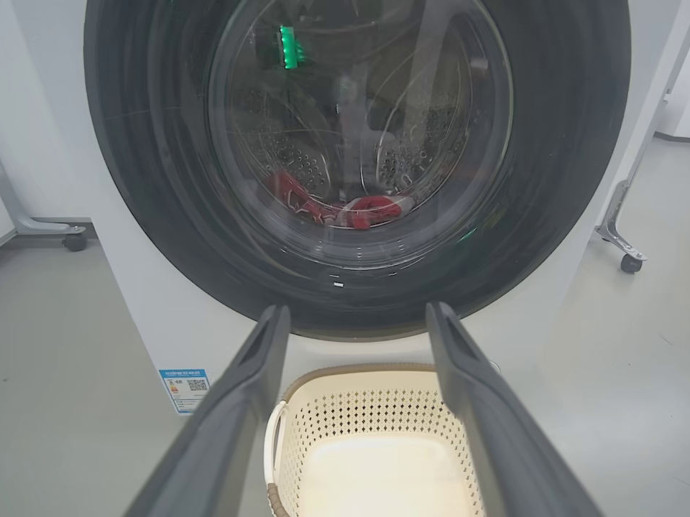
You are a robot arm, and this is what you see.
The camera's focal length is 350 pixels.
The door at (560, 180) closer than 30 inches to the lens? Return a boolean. true
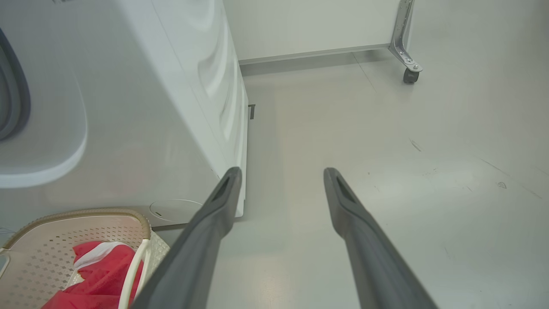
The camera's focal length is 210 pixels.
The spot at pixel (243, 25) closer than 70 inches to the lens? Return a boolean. true
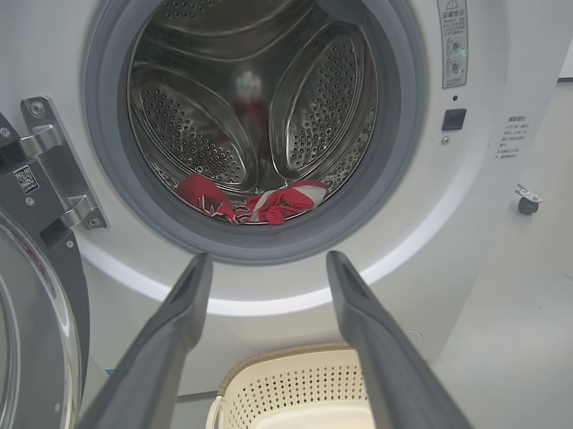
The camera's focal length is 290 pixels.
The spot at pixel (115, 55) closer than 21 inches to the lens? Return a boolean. true
